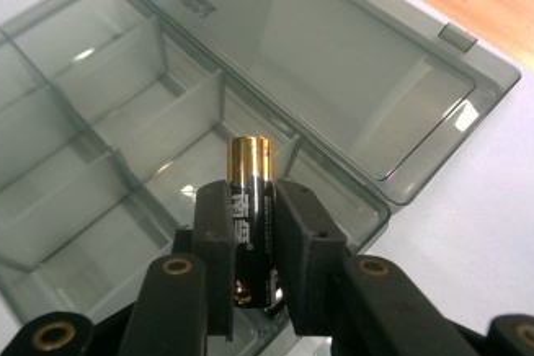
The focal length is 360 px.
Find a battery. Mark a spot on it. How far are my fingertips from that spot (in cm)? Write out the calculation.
Where the fingertips would meet: at (246, 216), depth ≈ 11.2 cm
Battery: at (250, 157), depth ≈ 10.2 cm
Ahead = object depth - fingertip depth = 10.2 - 11.2 = -1.0 cm
Right of the fingertips ≈ 0.0 cm
Down from the fingertips ≈ -1.7 cm
Straight-line distance = sqrt(ahead^2 + right^2 + down^2) = sqrt((-1.0)^2 + 0.0^2 + (-1.7)^2) = 2.0 cm
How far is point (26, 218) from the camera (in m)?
0.140
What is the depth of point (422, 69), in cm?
21.2
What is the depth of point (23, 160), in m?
0.182
